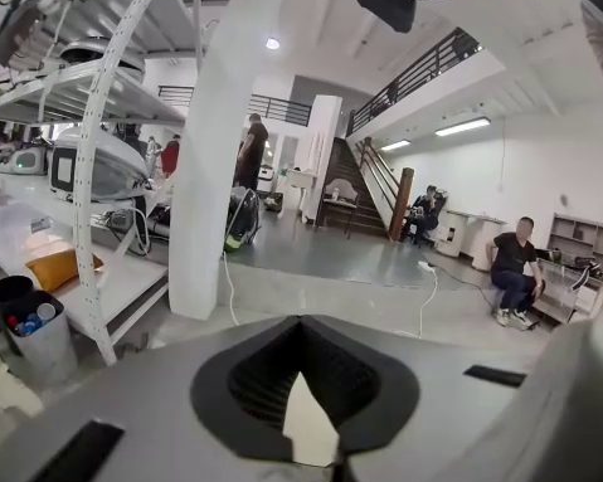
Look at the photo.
hey which is further back, point [252, 208] or point [403, 272]
point [403, 272]
At which pixel can you see a white column, and how far away, in feet?
[208, 157], 2.3ft
